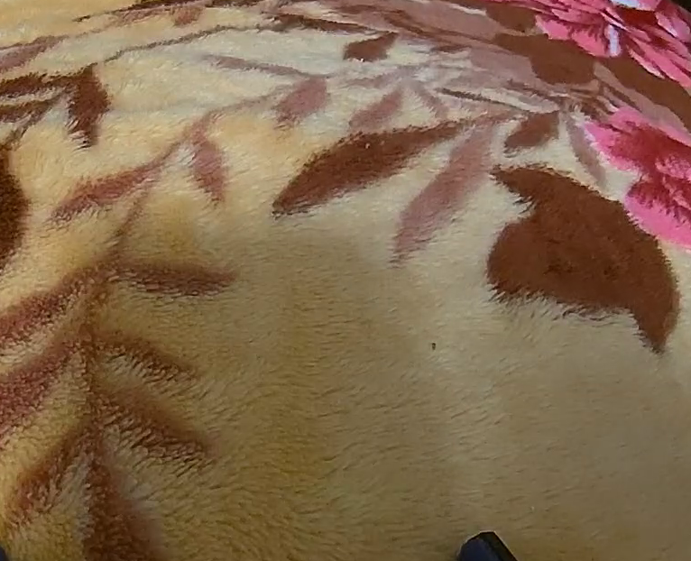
Which object lies further away from the lens, point (618,106) or point (166,423)? Use a full sentence.
In this photo, of point (618,106) and point (166,423), the more distant one is point (618,106).
Of point (179,47) and point (373,50), which one is farther from the camera? Use a full sentence.
As for point (373,50) and point (179,47), the farther away is point (373,50).
Tell me the distance between the camera and point (215,194). Tell me briefly.
Judging by eye, point (215,194) is 17.2 centimetres from the camera.
Between point (270,531) and point (675,393), which is further from where the shot was taken? Use a full sentence.
Measured from the camera, the farther of point (675,393) and point (270,531) is point (675,393).
What is the Euclidean distance between point (675,393) and point (166,423)? Tell me briefly.
Going straight from point (675,393) to point (166,423) covers 16.3 centimetres.
